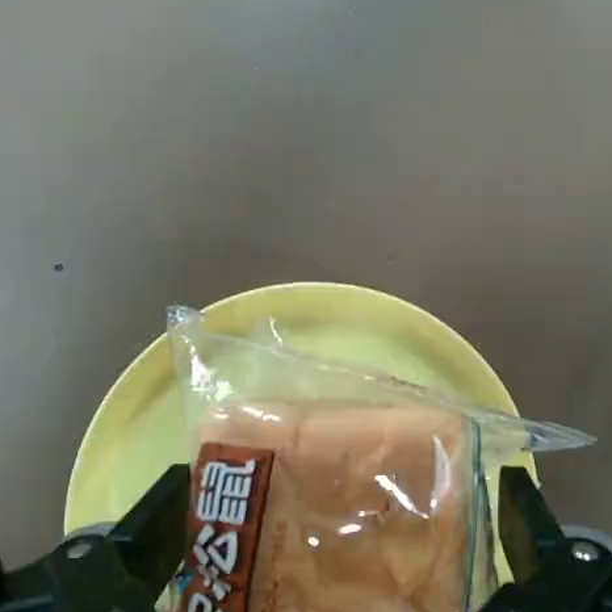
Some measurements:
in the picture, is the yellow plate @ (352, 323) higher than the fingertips yes
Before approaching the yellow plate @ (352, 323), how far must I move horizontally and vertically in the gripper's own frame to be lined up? 0.004 meters to the left / 0.036 meters up
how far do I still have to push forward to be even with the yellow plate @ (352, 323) 0.066 meters
